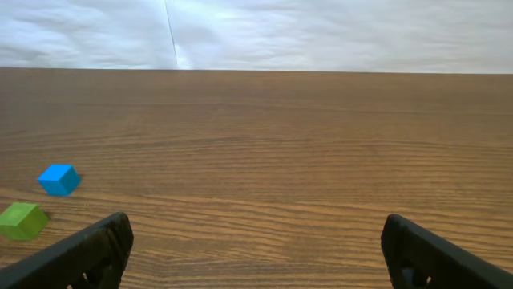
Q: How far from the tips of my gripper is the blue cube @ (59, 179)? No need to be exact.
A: 12 in
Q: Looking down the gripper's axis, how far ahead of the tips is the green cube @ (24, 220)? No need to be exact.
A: 4 in
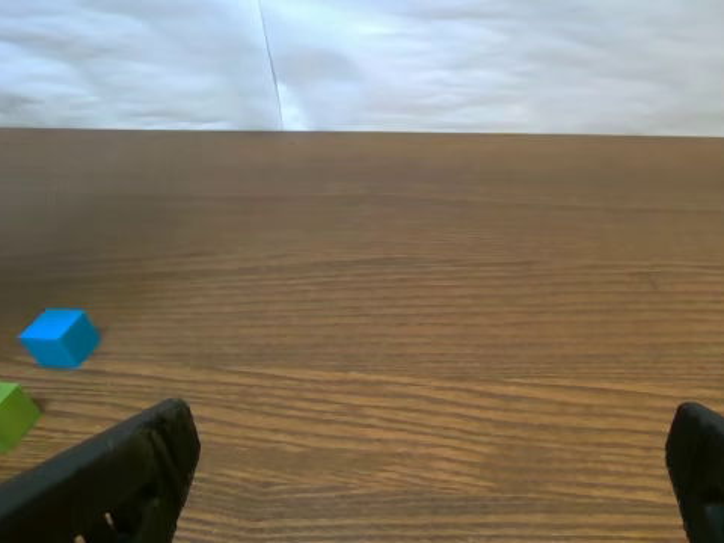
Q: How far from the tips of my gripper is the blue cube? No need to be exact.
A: 12 in
